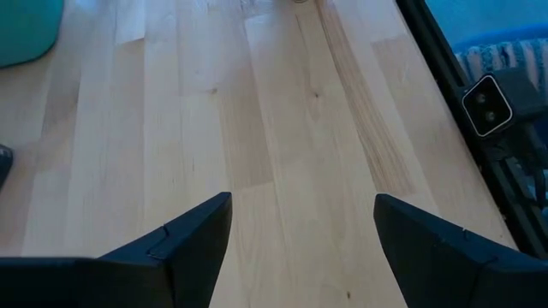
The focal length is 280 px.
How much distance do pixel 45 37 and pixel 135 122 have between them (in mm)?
211

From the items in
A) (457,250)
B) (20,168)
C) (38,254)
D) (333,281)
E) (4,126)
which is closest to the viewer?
(457,250)

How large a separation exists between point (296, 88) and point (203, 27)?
0.166 metres

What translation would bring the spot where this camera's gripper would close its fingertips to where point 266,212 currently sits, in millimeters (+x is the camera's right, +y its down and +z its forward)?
(-20, 35, 160)

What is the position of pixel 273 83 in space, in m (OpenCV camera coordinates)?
(-0.003, -0.085, 0.322)

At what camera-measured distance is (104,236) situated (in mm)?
287

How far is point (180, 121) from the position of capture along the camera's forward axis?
1.062 feet

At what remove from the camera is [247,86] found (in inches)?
12.85

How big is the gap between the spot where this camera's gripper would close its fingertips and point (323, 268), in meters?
0.159

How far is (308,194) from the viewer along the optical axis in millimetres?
270

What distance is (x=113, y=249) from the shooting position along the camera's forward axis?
11.06 inches

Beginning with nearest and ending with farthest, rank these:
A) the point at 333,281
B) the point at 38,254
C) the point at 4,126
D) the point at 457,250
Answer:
the point at 457,250 → the point at 333,281 → the point at 38,254 → the point at 4,126

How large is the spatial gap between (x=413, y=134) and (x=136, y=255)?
0.906 feet

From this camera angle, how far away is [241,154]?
0.296m

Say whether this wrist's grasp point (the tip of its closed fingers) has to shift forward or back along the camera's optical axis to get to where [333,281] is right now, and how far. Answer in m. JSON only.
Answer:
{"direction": "forward", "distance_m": 0.130}

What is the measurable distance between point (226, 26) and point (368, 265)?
0.330 meters

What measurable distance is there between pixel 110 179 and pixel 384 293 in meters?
0.302

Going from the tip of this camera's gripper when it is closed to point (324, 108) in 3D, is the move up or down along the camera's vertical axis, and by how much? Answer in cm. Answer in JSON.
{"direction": "up", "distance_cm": 7.2}

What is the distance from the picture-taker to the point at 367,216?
10.01 inches

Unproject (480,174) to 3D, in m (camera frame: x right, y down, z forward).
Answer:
(0.188, 0.017, 0.253)

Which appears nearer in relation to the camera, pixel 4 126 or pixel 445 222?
pixel 445 222

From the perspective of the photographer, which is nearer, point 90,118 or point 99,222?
point 99,222

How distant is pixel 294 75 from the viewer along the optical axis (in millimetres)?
322

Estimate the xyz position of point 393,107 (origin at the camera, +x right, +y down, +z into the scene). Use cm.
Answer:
(12.2, -5.2, 28.9)

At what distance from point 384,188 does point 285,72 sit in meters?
0.171

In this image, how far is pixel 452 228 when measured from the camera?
7.4 cm

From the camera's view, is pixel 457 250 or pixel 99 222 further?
pixel 99 222
